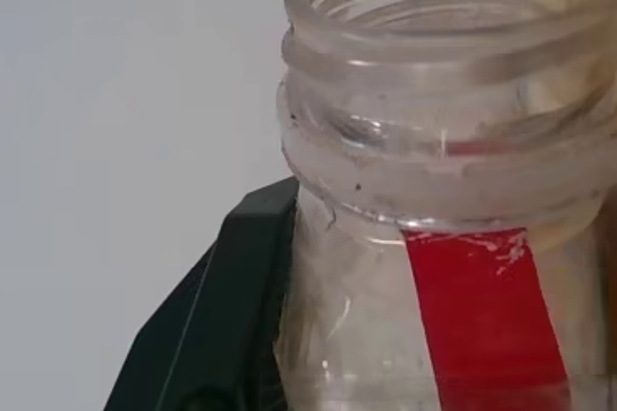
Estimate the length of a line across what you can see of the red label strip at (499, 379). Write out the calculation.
True span ~ 1.2 cm
Endpoints: (438, 393), (564, 366)
Span in the image = sqrt((564 - 438)**2 + (393 - 366)**2) = 129 px
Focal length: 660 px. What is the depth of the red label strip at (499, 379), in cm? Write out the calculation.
Distance = focal length * true span / span in the image = 660 * 1.2 / 129 = 6.1 cm
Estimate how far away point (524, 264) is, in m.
0.066
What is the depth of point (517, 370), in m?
0.062
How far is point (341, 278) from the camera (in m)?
0.071
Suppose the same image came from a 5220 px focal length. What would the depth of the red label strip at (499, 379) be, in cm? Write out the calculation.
Distance = focal length * true span / span in the image = 5220 * 1.2 / 129 = 48.6 cm
